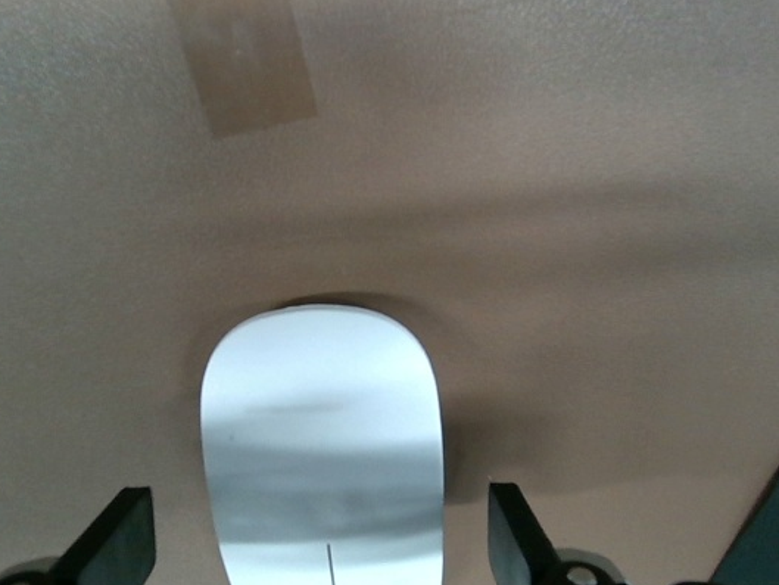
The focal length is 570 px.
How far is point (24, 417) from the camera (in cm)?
15.9
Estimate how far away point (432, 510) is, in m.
0.143
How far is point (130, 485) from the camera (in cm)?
16.8
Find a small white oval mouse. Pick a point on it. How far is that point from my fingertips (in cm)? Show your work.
Where the fingertips would meet: at (323, 496), depth ≈ 16.4 cm
Small white oval mouse: at (323, 436), depth ≈ 13.7 cm
Forward = object depth − fingertip depth = 13.7 − 16.4 = -2.7 cm
Right of the fingertips ≈ 0.2 cm
Down from the fingertips ≈ -2.5 cm
Total distance = √(forward² + right² + down²) = √((-2.7)² + 0.2² + (-2.5)²) = 3.7 cm
